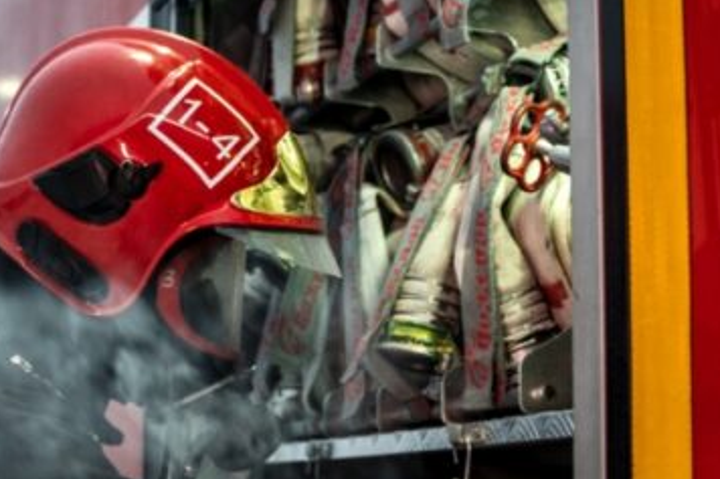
**How far is the red firefighter helmet from me, looking through this camera (feet)? Roughly is fine. Digits only.**
5

**How far is the storage shelf from me, looking through this camera (feet)? Roughly is fine. Digits only.**
5

**Find the distance between pixel (x=644, y=429) and the storage shelf at pixel (x=427, y=439). Give it in feet. Roughly is fine. Digits only.**
2

